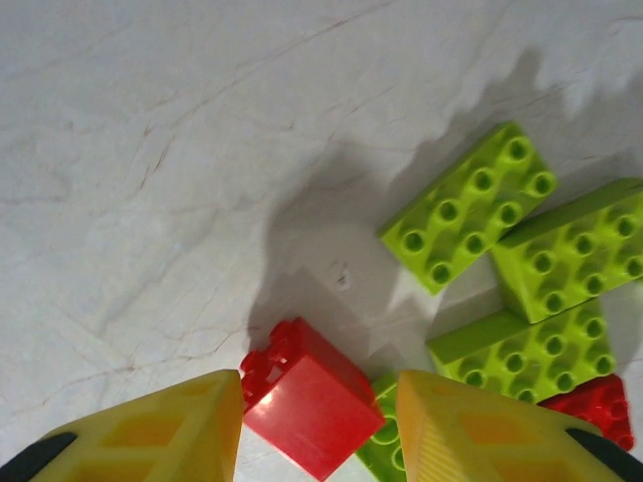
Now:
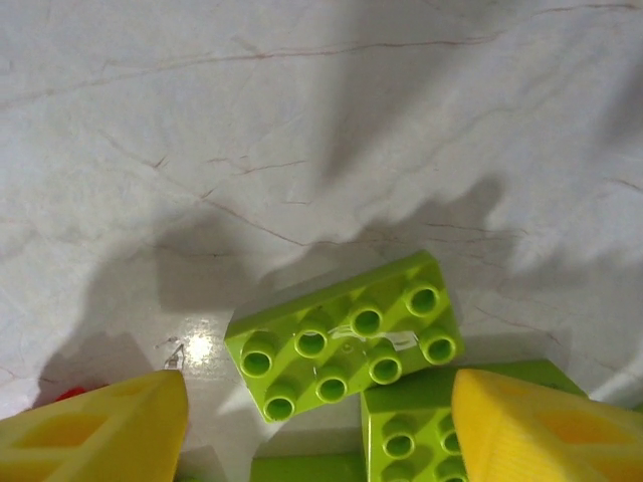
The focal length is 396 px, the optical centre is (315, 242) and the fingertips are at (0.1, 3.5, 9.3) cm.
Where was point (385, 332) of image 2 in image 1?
[498, 184]
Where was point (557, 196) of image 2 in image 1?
[580, 46]
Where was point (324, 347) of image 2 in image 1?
[458, 211]
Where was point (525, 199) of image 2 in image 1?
[558, 57]
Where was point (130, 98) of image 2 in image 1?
[259, 86]
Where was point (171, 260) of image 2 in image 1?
[319, 196]
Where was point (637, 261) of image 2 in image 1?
out of view
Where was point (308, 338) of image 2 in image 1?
[445, 208]
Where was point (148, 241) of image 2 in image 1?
[299, 187]
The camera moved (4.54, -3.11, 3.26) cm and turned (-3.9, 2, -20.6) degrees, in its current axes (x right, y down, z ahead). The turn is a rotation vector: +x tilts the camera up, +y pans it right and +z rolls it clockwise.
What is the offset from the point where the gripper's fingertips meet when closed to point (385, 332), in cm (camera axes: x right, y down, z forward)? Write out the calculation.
In image 1: (498, 184)
Lens distortion: small
With the camera's turn undone = (498, 184) rotated by (3.9, -2, 20.6) degrees = (496, 223)
Disparity in x = 496 - 385 = 111 px
Pixels from centre = 496 - 315 = 181 px
Depth = (focal length · move right - pixels from centre · move ahead) / disparity = (396 · 4.54 - 181 · 3.26) / 111 = (1797.84 - 590.06) / 111 = 1207.78 / 111 = 10.9 cm
Right of the camera = (x - centre x) · depth / focal length = (385 - 315) · 10.9 / 396 = 1.9 cm
Down from the camera = (y - centre y) · depth / focal length = (332 - 242) · 10.9 / 396 = 2.5 cm
Offset = (right, down, depth) - fingertips = (1.9, 2.5, 10.9) - (0.1, 3.5, 9.3) = (1.8, -1.0, 1.6) cm
Between the fingers? no
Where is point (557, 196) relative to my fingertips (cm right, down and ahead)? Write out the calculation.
In image 1: (580, 46)
Lens distortion: small
With the camera's turn undone = (580, 46) rotated by (3.9, -2, 20.6) degrees = (624, 123)
Disparity in y = 123 - 196 = -73 px
Pixels from centre = 123 - 242 = -119 px
Depth = (focal length · move down - pixels from centre · move ahead) / disparity = (396 · (-3.11) - (-119) · 3.26) / (-73) = (-1231.56 - (-387.94)) / (-73) = -843.62 / (-73) = 11.6 cm
Right of the camera = (x - centre x) · depth / focal length = (557 - 315) · 11.6 / 396 = 7.1 cm
Down from the camera = (y - centre y) · depth / focal length = (196 - 242) · 11.6 / 396 = -1.3 cm
Offset = (right, down, depth) - fingertips = (7.1, -1.3, 11.6) - (0.1, 3.5, 9.3) = (7.0, -4.8, 2.3) cm
Between the fingers? no
